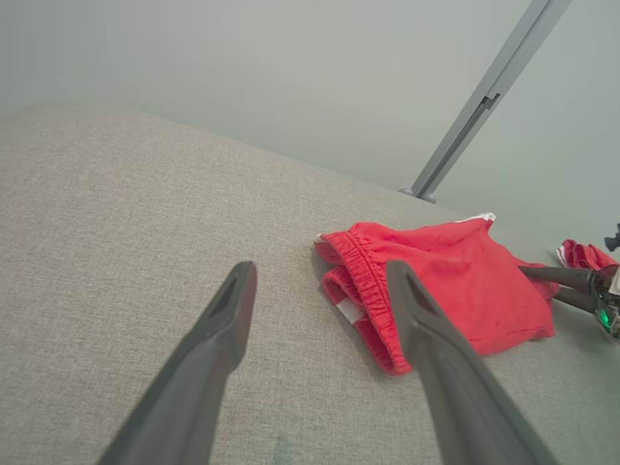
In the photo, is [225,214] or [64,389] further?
[225,214]

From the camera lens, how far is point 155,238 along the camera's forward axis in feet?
0.881

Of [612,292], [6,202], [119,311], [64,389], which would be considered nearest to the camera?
[64,389]

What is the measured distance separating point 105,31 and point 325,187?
517 millimetres

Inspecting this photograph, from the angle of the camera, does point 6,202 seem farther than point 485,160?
No

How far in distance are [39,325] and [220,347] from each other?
187mm

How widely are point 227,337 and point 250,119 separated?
0.676 meters

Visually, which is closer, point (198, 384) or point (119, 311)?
point (198, 384)

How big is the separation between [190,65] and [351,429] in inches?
25.82

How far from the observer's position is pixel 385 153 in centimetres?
74.5

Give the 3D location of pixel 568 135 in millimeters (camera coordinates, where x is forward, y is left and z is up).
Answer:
(705, -588, 220)

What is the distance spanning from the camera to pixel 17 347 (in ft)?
0.618

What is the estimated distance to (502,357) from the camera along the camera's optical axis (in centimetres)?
29.0

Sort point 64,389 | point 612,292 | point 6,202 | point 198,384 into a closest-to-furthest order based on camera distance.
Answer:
point 198,384 → point 64,389 → point 6,202 → point 612,292

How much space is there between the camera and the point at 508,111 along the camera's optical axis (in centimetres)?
67.7

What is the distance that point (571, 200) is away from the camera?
2.699ft

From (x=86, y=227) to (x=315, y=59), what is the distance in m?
0.513

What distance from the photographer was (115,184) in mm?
303

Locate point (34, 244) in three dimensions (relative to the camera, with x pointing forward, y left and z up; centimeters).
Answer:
(23.6, 19.3, -0.8)

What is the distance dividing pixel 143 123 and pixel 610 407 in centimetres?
58.9

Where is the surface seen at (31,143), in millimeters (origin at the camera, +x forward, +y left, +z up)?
(319, 267, 85)

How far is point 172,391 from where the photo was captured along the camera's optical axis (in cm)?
6.6

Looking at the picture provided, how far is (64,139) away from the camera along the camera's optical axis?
33.8 centimetres
